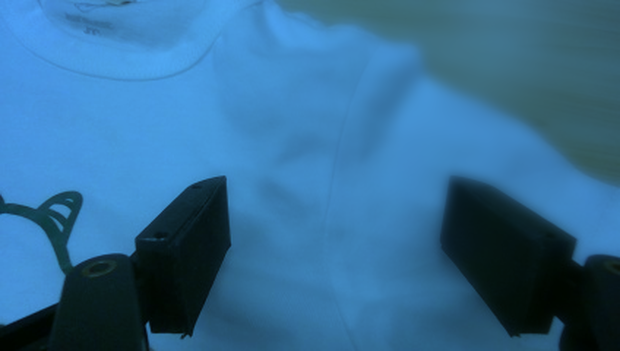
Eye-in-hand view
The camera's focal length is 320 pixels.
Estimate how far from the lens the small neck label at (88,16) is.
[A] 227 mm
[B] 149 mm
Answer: B
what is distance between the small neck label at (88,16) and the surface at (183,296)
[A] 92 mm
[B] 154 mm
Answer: B
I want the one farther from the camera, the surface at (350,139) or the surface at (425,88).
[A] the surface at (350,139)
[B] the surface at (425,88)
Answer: B
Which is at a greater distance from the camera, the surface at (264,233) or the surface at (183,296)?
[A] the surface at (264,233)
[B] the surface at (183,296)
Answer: A
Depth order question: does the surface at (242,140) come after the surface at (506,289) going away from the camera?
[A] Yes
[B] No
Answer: A
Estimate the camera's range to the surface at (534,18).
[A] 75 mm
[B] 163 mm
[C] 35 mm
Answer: B
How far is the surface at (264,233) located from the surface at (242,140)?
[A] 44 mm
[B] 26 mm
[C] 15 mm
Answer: A
